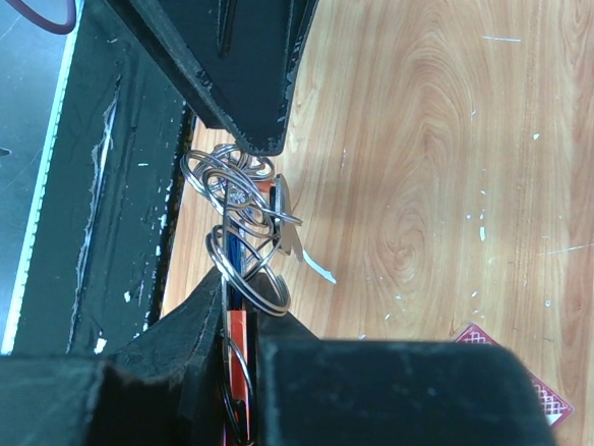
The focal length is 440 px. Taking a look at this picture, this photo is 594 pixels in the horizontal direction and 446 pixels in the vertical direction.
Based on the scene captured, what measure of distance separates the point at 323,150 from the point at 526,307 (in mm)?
162

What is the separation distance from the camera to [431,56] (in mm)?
312

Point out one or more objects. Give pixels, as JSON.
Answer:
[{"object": "rings", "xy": [242, 220]}, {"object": "pink packet", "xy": [552, 403]}]

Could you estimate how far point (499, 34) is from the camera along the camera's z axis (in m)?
0.306

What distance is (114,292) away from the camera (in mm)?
328

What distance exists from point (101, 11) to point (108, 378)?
0.422m

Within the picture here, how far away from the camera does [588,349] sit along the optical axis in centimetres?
26.5

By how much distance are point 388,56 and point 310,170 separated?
98 millimetres

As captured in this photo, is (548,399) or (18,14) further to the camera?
(18,14)

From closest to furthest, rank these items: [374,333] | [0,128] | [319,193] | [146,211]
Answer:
[374,333], [319,193], [146,211], [0,128]

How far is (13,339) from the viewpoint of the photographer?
0.337 meters

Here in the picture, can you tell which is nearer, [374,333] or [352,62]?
[374,333]

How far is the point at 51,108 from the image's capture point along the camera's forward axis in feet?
1.201

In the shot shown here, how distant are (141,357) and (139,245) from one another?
0.903ft

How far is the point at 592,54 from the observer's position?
11.52 inches

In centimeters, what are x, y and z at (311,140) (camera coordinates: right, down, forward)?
(1.0, -6.0, 31.8)

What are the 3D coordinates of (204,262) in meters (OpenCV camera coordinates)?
(-0.068, 0.029, 0.318)

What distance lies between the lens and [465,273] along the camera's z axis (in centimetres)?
28.4
